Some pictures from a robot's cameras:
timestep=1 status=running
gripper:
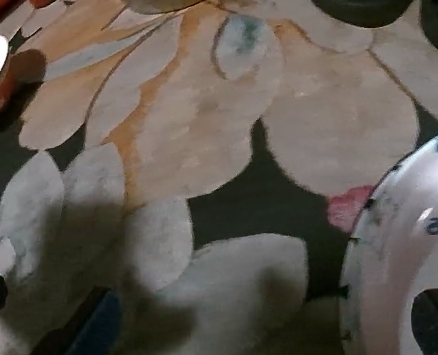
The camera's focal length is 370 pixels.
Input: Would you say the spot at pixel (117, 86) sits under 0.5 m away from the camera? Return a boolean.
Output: true
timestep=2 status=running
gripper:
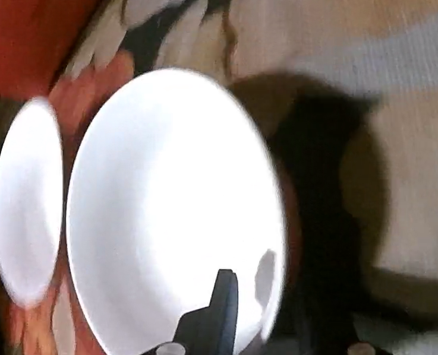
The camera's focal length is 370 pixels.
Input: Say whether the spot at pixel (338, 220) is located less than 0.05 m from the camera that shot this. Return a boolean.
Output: false
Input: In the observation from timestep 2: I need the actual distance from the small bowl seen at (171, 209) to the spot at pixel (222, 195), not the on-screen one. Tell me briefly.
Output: Looks like 0.026 m.
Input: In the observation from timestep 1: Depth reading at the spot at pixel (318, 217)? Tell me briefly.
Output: 0.218 m, roughly.
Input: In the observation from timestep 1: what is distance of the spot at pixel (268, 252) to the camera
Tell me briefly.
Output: Looks like 0.217 m.
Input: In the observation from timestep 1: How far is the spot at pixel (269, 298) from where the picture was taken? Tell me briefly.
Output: Depth: 0.206 m.
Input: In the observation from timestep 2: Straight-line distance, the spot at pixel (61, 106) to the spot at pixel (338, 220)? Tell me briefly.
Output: 0.242 m
